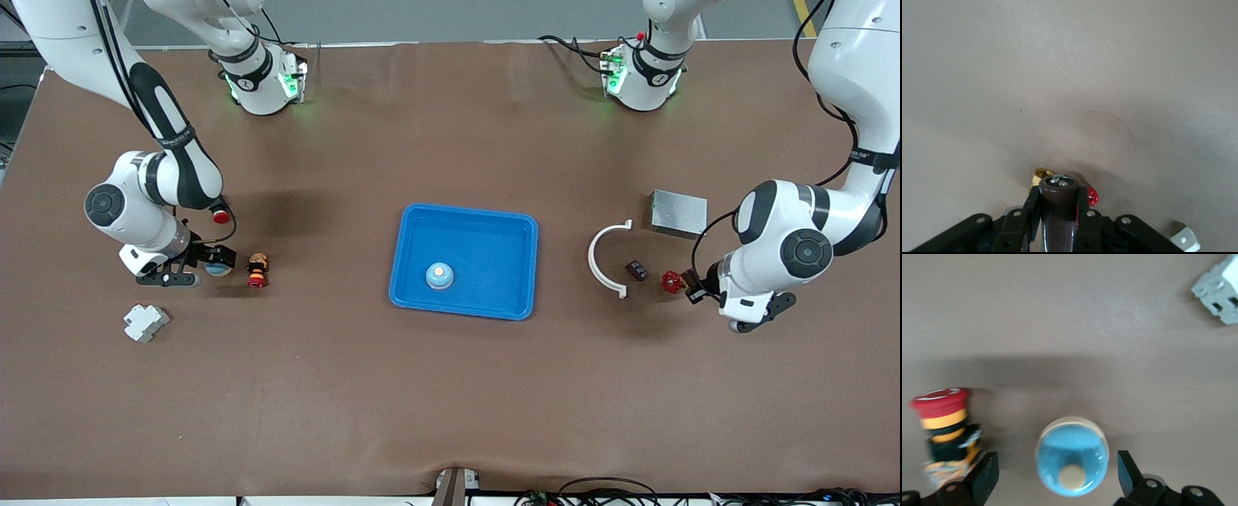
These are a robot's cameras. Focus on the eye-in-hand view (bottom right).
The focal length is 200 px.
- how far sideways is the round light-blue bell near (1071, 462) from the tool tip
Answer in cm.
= right 1.1
